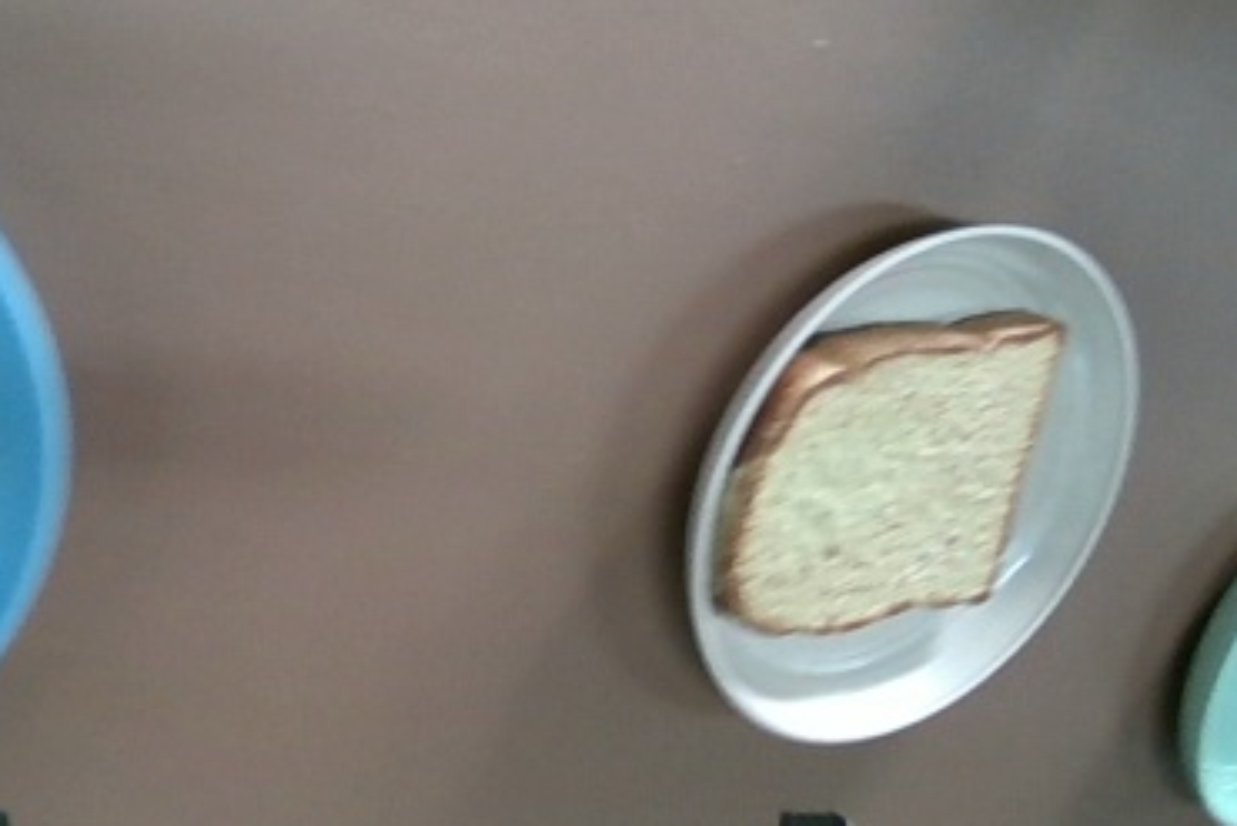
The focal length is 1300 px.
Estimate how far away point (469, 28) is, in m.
0.347
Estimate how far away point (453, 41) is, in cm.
34.6
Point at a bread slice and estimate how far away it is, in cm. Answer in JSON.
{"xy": [877, 483], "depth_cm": 44.0}
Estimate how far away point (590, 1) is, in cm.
35.9
